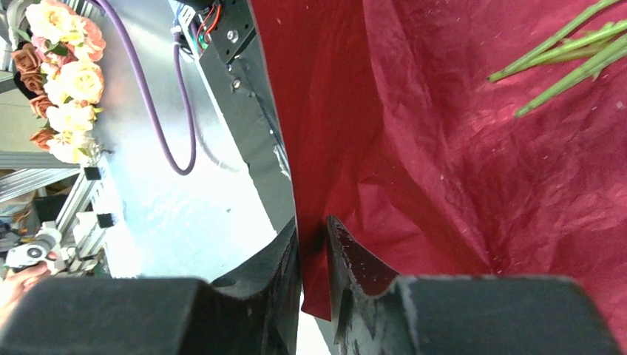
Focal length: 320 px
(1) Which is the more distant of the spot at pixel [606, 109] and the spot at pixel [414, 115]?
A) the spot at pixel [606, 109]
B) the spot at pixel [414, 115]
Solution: B)
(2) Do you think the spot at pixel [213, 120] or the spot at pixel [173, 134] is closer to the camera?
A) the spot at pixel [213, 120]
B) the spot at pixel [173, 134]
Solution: A)
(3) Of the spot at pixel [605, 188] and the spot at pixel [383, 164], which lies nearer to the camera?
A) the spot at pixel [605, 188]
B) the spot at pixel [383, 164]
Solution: A)
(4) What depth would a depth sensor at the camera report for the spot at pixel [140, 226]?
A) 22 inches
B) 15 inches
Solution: A)
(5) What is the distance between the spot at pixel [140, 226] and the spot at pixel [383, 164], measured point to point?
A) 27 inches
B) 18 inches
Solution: B)
